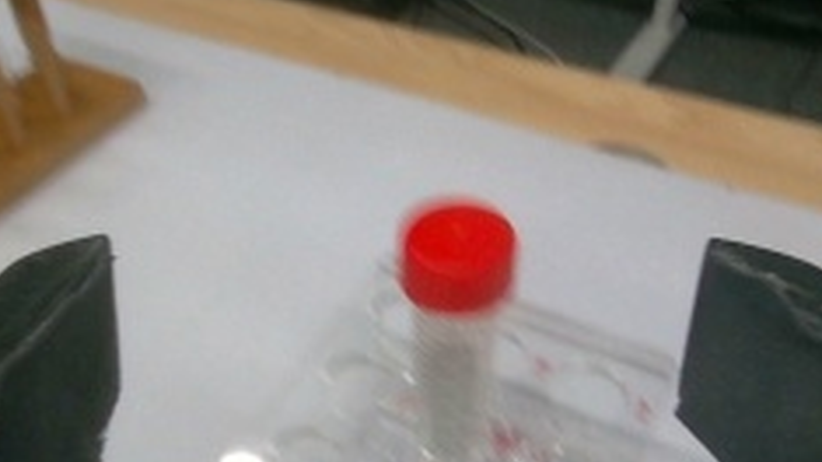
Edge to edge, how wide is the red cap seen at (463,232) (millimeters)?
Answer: About 18 millimeters
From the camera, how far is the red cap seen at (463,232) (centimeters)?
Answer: About 13 centimeters
